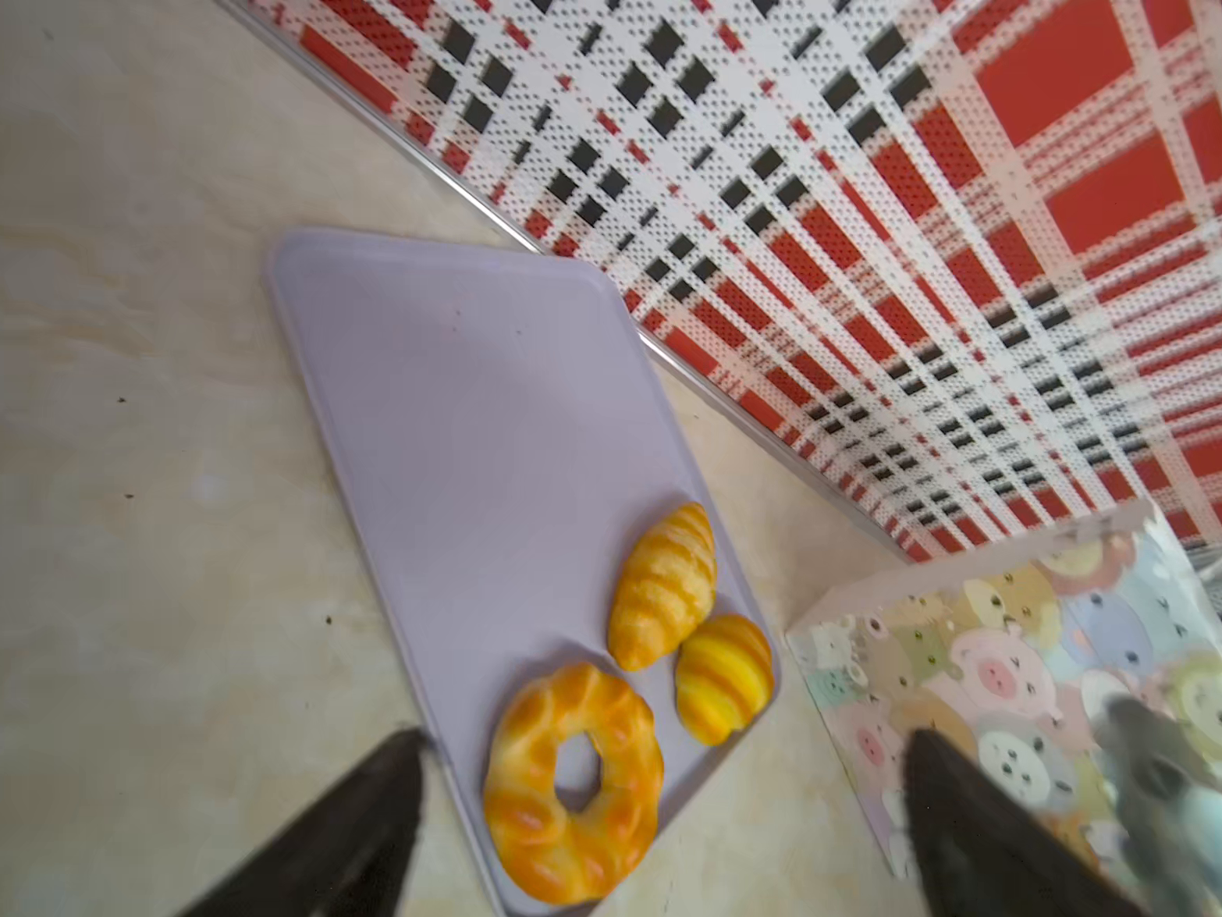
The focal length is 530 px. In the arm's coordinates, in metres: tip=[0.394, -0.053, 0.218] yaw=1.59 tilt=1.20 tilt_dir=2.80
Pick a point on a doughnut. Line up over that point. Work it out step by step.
Doughnut: pixel (573, 782)
Spot straight below the gripper: (329, 814)
Gap right in the image ~ 0.117 m
Gap up in the image ~ 0.016 m
Image right, in the arm's axes = (cos(yaw), sin(yaw)) = (cos(1.59), sin(1.59)) = (-0.019, 1.000)
Image up, in the arm's axes = (-sin(yaw), cos(yaw)) = (-1.000, -0.019)
Move = gap right * image right + gap up * image up = 0.117 * (-0.019, 1.000) + 0.016 * (-1.000, -0.019) = (-0.018, 0.117) m
Goal = tip + move = (0.394, -0.053) + (-0.018, 0.117) = (0.376, 0.064) m
Length of the move = sqrt((-0.018)**2 + 0.117**2) = 0.118 m
Already lined up (within 0.02 m)? 0.118 >= 0.02, so no
